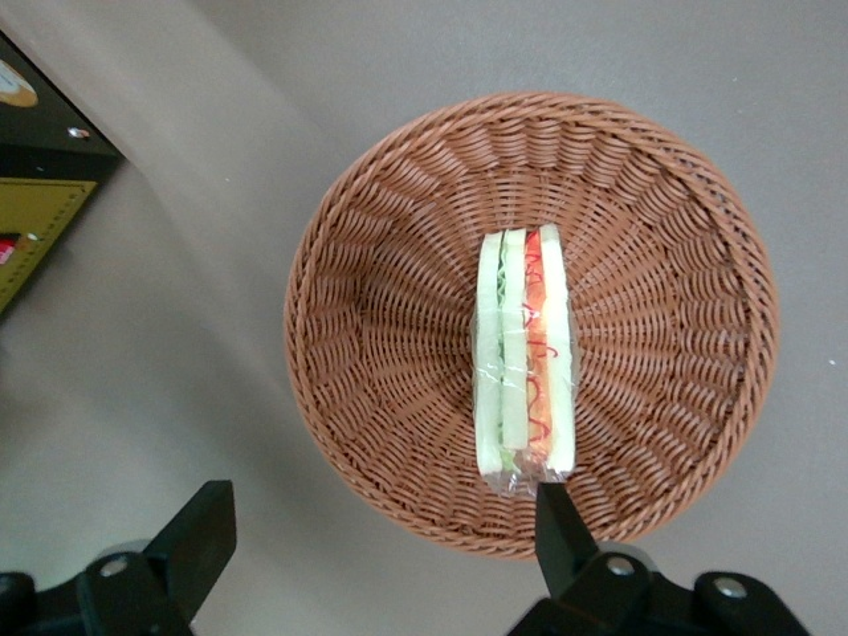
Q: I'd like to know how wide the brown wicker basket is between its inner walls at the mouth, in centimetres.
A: 27.3 centimetres
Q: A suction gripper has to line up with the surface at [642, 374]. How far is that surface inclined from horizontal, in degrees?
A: 8 degrees
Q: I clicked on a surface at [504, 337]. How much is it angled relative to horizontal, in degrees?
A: 45 degrees
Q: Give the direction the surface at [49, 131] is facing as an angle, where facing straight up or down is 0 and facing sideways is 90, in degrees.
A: 90 degrees
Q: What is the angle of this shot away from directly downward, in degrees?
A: 15 degrees
